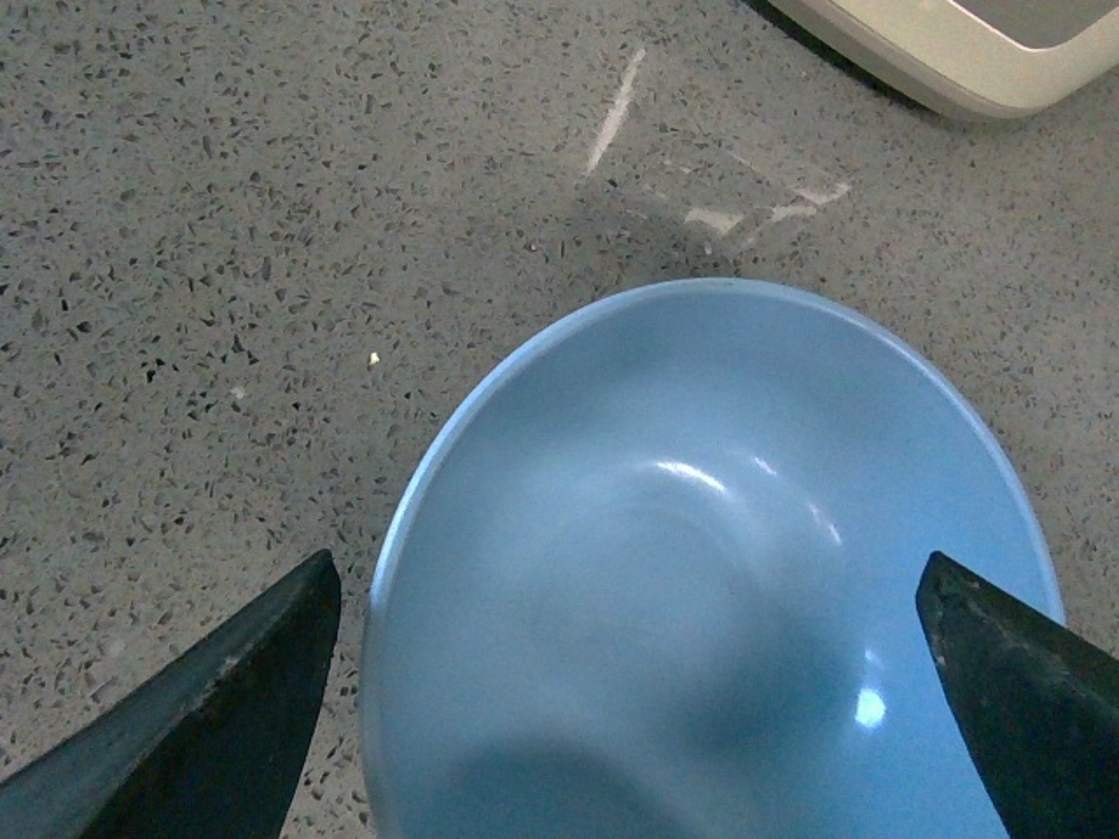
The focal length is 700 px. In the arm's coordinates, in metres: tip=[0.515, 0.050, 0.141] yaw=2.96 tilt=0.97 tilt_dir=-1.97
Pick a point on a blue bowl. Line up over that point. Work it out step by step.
Blue bowl: at (642, 628)
Going straight down, the gripper lands at: (529, 620)
Gap right in the picture ≈ 0.026 m
Gap up in the picture ≈ 0.001 m
Picture right, in the arm's axes = (cos(yaw), sin(yaw)) = (cos(2.96), sin(2.96)) = (-0.984, 0.181)
Picture up, in the arm's axes = (-sin(yaw), cos(yaw)) = (-0.181, -0.984)
Move = gap right · picture right + gap up · picture up = 0.026 · (-0.984, 0.181) + 0.001 · (-0.181, -0.984) = (-0.026, 0.004) m
New position = tip + move = (0.515, 0.050) + (-0.026, 0.004) = (0.489, 0.054) m
Length of the move = √((-0.026)² + 0.004²) = 0.026 m
Lined up already (within 0.02 m)? 0.026 ≥ 0.02, so no
